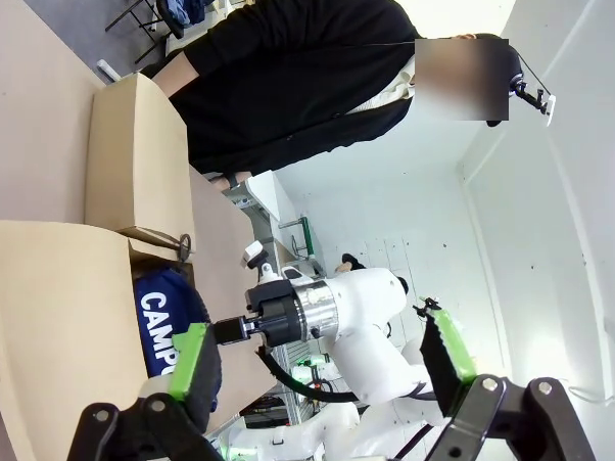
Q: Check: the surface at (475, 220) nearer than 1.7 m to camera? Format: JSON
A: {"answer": false}
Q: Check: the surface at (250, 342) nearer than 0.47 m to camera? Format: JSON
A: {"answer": false}
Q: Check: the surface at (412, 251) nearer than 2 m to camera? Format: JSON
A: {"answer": false}
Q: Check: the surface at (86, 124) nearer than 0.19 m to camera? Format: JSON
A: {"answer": false}
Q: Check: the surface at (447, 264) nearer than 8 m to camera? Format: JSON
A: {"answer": true}
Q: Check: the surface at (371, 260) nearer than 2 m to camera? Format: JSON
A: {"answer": false}
